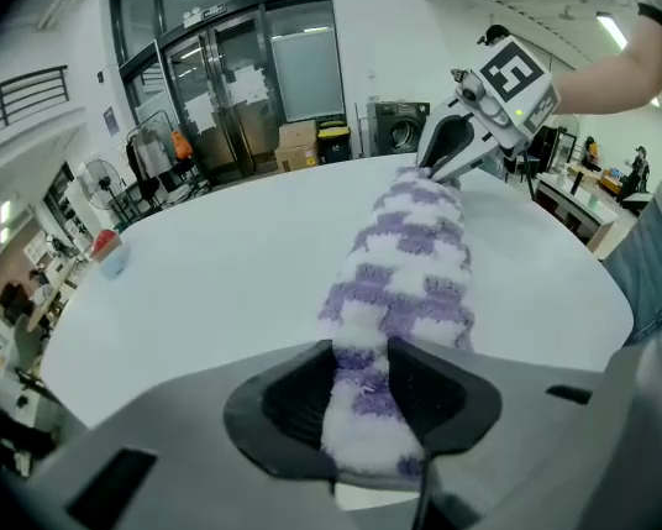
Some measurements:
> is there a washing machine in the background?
yes, there's a dark front-loading one near the back wall.
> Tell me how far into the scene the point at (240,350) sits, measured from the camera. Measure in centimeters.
15.3 cm.
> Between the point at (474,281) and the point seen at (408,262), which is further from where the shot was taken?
The point at (474,281).
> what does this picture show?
two grippers holding a fuzzy purple and white cloth over a white table in a large indoor room.
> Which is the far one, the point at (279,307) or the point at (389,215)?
The point at (279,307).
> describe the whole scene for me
a fluffy purple and white checkered cloth is stretched across a white table, held at each end by a gripper. behind the table there are glass doors, a clothes rack, a fan, some cardboard boxes and a washing machine. a person's arm is visible on the right by the far gripper.
